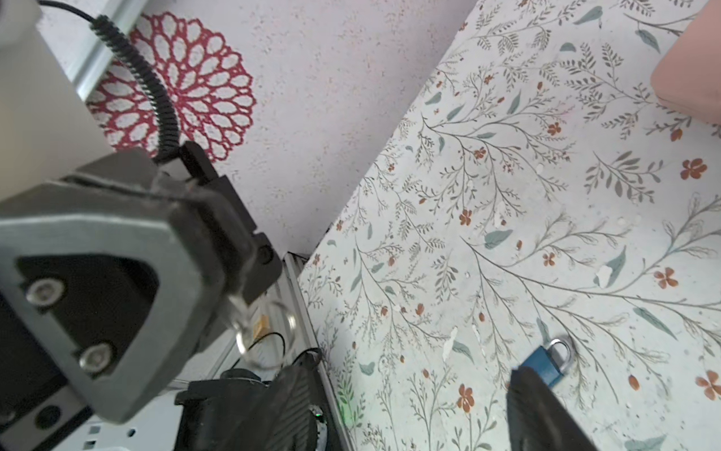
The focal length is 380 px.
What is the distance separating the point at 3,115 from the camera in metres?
0.13

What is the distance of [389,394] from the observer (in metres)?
0.41

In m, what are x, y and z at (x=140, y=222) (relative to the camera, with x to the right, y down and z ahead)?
(-0.043, -0.001, 0.082)

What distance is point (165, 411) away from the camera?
0.38 metres

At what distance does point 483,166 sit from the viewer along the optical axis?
0.41m

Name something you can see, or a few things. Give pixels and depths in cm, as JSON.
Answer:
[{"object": "small silvery key", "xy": [240, 306], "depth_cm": 9.5}]

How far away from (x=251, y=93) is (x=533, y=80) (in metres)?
0.40

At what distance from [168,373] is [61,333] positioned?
0.03 meters

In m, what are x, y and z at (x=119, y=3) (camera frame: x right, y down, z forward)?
(-0.281, -0.249, 0.459)

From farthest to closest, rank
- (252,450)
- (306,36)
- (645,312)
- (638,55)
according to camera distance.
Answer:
(306,36), (638,55), (645,312), (252,450)

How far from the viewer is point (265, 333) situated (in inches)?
25.66

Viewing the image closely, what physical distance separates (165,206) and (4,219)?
5.0 cm

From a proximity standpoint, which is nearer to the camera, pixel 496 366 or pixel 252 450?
pixel 252 450

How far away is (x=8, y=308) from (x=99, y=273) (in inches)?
1.05

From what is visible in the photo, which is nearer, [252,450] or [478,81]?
[252,450]

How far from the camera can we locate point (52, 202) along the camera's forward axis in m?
0.10

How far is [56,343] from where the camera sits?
0.391 ft

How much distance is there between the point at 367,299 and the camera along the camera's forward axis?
0.49m
